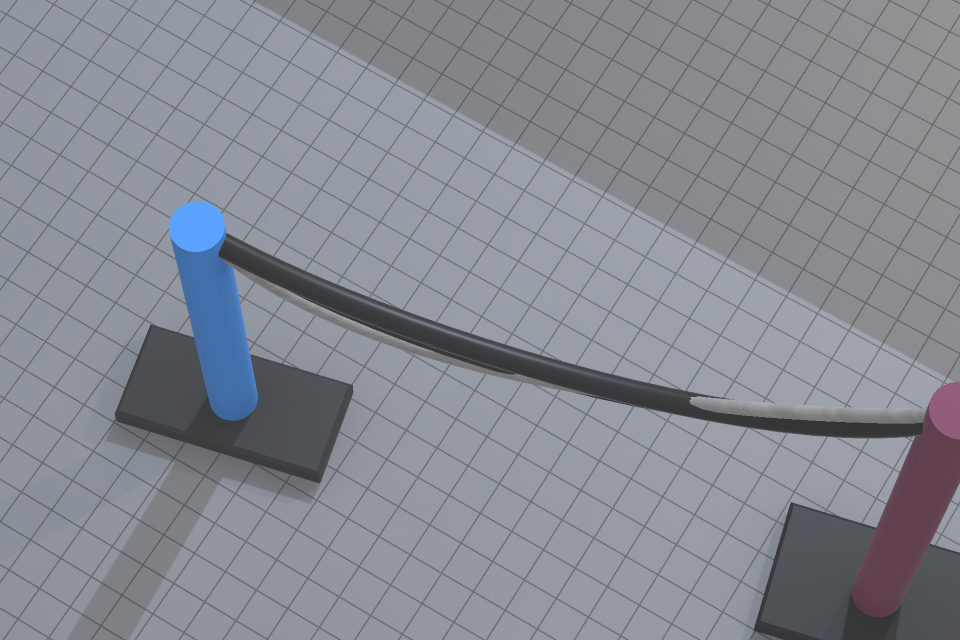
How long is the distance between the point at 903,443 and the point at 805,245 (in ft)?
0.420

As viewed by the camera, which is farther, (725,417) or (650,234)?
(650,234)

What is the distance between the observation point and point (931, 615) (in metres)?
1.419

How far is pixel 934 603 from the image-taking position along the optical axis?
4.664ft

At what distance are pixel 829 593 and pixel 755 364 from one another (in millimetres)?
141

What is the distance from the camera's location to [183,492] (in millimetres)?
1460

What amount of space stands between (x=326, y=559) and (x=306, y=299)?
7.89 inches

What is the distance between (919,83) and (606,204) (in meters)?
0.198

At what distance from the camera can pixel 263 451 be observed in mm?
1454

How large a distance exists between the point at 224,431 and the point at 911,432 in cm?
41.5

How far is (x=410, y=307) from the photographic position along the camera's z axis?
4.935 ft

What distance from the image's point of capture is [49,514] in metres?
1.455

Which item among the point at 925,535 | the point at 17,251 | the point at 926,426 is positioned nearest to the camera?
the point at 926,426

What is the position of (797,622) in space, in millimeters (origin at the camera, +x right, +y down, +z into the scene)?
(166, 158, 1417)

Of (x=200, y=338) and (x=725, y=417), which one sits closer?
(x=725, y=417)

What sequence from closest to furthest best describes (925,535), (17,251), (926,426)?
(926,426)
(925,535)
(17,251)

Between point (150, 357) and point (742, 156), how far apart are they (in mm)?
354

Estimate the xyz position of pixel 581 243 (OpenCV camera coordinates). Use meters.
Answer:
(0.057, -0.043, 1.520)

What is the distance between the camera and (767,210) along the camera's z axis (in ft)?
5.016

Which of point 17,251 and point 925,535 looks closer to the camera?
point 925,535

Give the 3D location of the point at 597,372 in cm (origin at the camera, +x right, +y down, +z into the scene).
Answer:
(5.6, 2.5, 128.4)

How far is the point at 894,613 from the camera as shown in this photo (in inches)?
55.88

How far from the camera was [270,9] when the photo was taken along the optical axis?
62.17 inches
